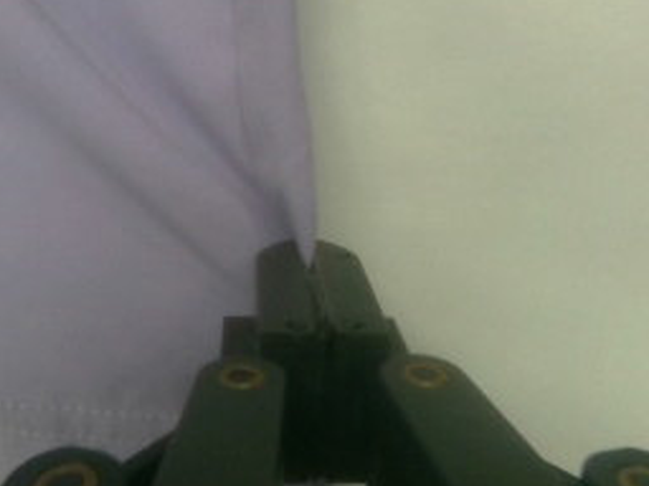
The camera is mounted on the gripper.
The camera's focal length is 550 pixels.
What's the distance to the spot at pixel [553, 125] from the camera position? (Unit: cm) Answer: 13.2
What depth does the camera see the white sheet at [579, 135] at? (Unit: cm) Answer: 13.3
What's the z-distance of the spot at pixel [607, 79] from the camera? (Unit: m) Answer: 0.132
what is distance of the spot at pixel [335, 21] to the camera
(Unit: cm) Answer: 12.8
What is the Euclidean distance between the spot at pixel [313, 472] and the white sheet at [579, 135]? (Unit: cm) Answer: 9.8
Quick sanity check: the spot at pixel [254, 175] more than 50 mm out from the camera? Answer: yes
